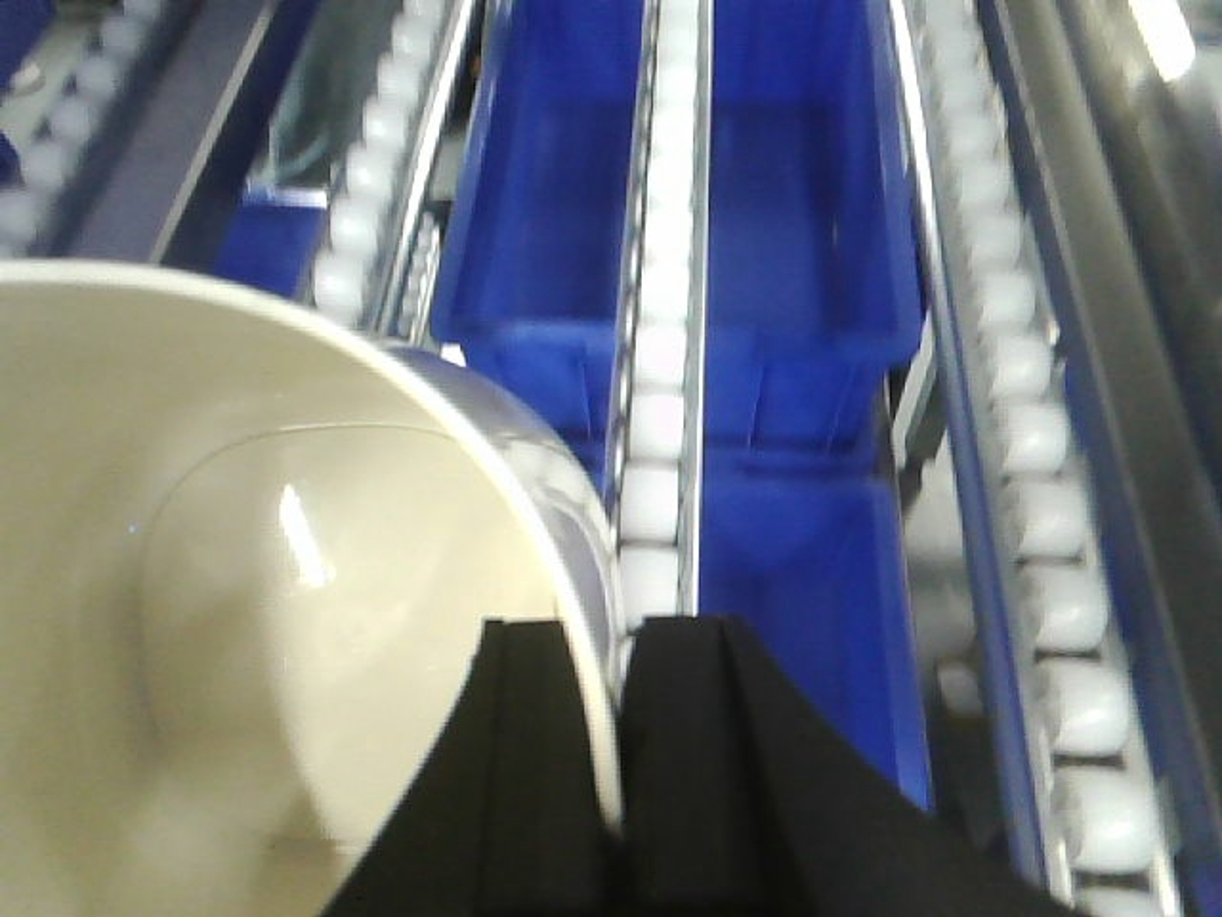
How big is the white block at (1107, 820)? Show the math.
Actual size ≈ 2.8 cm
Edges: (1060, 820), (1156, 820)
Size in the image = 1156 - 1060 = 96 px
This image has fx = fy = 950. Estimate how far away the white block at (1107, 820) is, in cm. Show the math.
Distance from the camera = focal length * actual size / size in the image = 950 * 2.8 / 96 = 27.7 cm
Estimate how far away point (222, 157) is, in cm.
47.0
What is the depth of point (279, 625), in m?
0.174
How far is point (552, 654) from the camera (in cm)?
10.1
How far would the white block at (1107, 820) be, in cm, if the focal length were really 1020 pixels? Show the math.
Distance from the camera = focal length * actual size / size in the image = 1020 * 2.8 / 96 = 29.8 cm
